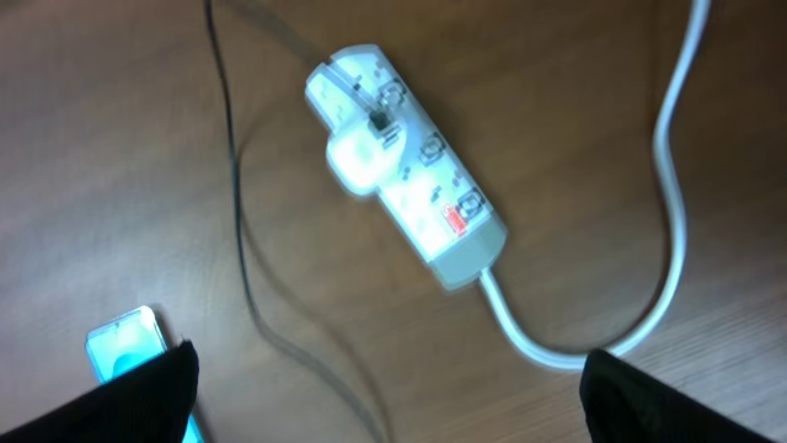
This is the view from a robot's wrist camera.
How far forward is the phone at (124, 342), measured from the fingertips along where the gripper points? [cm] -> about 19.9 cm
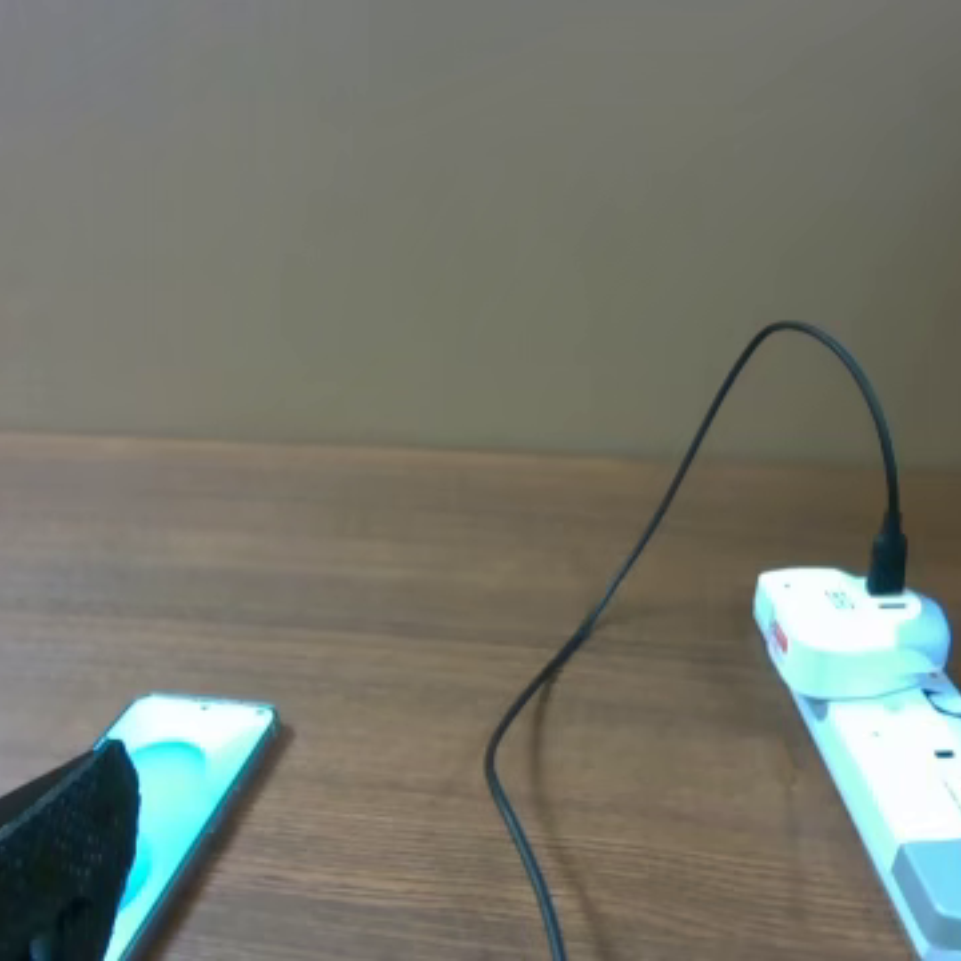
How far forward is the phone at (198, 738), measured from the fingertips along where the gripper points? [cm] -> about 20.7 cm
